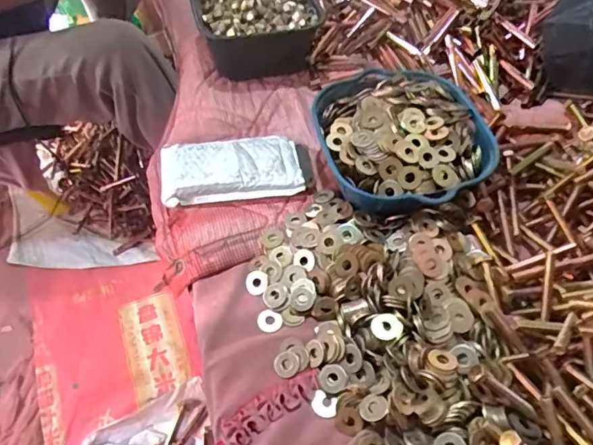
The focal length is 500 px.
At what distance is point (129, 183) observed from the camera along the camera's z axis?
42.88 inches

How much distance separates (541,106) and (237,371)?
53.1 centimetres

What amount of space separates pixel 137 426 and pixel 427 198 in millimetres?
666

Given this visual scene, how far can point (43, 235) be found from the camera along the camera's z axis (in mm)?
1072

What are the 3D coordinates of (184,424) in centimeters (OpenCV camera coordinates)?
(-19.8, 35.6, 87.6)

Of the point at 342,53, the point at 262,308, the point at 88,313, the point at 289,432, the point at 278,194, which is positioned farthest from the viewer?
the point at 88,313

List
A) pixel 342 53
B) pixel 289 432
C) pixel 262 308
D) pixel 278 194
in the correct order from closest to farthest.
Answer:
1. pixel 289 432
2. pixel 262 308
3. pixel 278 194
4. pixel 342 53

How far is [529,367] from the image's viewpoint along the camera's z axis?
0.47 metres

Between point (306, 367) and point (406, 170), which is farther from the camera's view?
point (406, 170)

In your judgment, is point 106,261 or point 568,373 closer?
point 568,373

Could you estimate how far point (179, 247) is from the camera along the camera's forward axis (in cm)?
54.3

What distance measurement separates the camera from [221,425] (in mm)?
445

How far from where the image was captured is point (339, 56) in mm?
729

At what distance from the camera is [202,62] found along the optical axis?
71.6 cm

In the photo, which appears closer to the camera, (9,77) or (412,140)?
(412,140)

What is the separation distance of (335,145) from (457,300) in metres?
0.20

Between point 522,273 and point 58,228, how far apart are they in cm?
95.2

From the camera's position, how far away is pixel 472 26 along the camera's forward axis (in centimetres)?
72.7

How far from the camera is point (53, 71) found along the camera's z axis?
760mm

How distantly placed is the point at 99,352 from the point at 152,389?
0.13 meters

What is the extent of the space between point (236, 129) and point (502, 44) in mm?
398

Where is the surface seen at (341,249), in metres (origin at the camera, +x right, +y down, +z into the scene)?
(0.045, 0.027, 0.514)

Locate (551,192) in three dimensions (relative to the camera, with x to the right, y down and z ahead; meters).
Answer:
(0.285, -0.034, 0.583)
